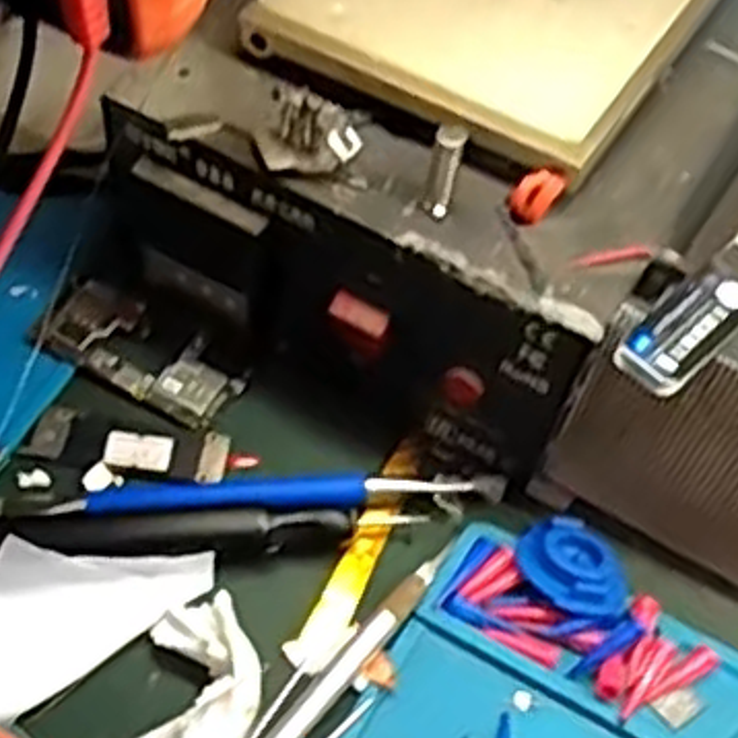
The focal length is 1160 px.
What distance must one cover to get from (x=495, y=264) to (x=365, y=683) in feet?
0.411

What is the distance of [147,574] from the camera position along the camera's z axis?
35.0cm

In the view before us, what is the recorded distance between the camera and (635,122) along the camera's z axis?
36.6 centimetres

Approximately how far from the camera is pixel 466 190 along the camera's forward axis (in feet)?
1.127

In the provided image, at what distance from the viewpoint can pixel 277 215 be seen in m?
0.350

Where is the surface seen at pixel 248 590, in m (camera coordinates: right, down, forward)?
(-0.037, 0.069, 0.355)

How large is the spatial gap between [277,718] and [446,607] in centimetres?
6.4

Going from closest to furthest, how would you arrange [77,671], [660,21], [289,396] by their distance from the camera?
[77,671]
[660,21]
[289,396]

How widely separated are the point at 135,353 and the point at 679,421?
7.14 inches

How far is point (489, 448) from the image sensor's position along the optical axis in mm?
374

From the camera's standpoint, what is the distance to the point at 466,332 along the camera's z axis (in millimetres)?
363

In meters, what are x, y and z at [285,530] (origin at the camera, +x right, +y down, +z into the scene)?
(-0.026, 0.050, 0.356)

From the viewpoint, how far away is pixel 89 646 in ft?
1.101

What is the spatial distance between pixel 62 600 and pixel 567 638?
153 mm

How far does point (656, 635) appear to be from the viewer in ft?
1.143

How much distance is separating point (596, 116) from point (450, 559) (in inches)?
5.33

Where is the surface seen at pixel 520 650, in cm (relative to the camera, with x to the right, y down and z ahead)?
(4.5, 8.4, 34.8)

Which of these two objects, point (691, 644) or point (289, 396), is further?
point (289, 396)

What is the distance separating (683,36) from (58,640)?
26.1 centimetres

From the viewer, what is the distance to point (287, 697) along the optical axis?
32.6cm

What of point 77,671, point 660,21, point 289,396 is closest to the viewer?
point 77,671

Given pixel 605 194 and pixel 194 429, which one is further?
pixel 194 429

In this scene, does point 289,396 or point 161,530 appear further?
point 289,396
